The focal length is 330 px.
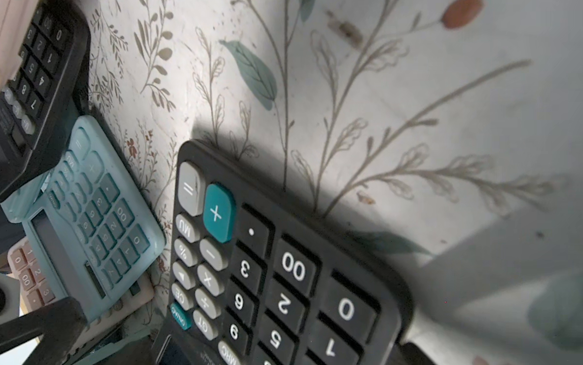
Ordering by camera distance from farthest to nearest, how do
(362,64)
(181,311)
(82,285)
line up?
(82,285)
(181,311)
(362,64)

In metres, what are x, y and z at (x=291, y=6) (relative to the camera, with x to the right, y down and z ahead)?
(0.000, -0.055, 0.108)

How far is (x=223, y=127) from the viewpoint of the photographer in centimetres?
15.3

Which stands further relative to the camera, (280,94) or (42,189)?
(42,189)

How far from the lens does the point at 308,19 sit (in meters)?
0.106

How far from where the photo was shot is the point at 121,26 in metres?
0.189

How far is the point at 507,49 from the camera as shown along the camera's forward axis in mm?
76

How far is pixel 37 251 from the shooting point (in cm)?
29.8

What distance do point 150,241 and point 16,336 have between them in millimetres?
92

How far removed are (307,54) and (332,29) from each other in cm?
1.2

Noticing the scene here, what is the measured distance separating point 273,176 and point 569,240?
0.094 meters

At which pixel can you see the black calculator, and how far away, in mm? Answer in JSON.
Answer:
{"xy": [276, 305], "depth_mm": 128}

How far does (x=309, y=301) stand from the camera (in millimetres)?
118

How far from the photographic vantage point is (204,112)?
0.525 feet

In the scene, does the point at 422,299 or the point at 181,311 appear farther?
the point at 181,311

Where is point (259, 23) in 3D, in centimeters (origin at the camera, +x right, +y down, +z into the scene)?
(-1.2, -5.6, 12.0)

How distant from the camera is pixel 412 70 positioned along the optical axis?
0.090 meters

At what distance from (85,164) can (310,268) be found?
0.225m
